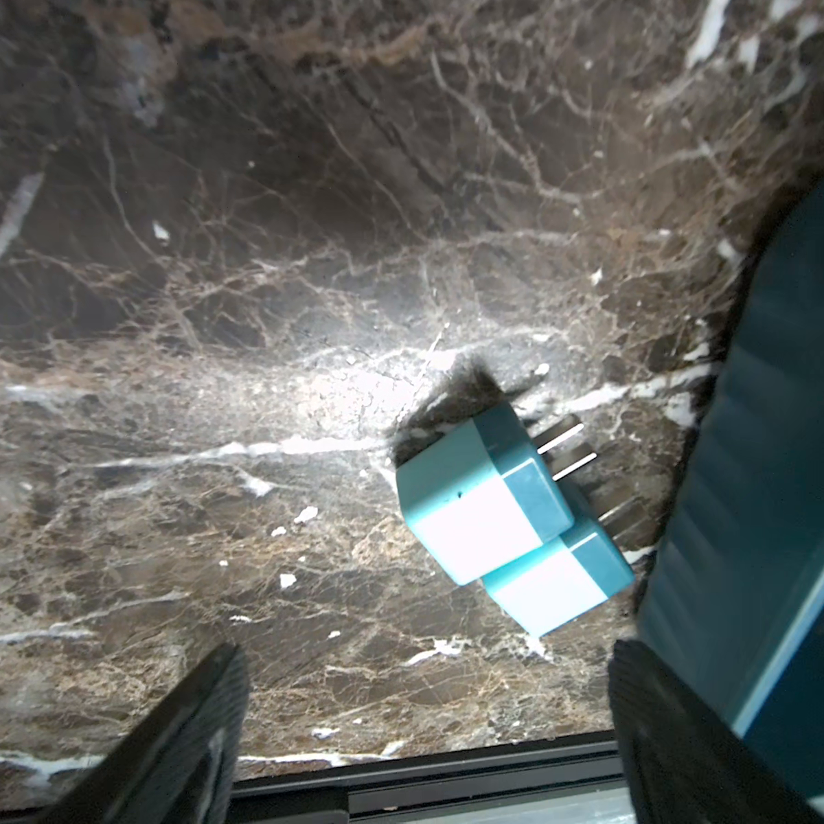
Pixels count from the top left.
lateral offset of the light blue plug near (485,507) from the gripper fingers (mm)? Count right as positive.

18

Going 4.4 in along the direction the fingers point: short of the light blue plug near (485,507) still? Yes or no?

No.

